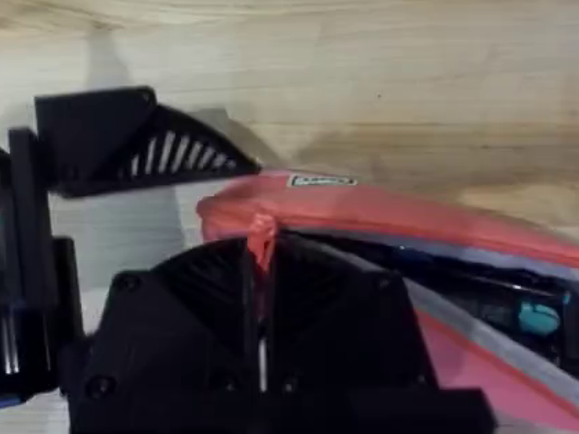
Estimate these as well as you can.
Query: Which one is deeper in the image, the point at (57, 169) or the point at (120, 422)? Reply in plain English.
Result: The point at (57, 169) lies farther out.
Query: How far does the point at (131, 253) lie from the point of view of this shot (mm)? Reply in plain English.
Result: Depth: 330 millimetres.
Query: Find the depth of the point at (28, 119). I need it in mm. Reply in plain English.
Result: 338 millimetres, roughly.
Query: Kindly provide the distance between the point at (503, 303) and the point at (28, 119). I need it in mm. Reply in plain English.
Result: approx 321 millimetres
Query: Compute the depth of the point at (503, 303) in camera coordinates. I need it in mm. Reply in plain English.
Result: It's roughly 276 millimetres from the lens.
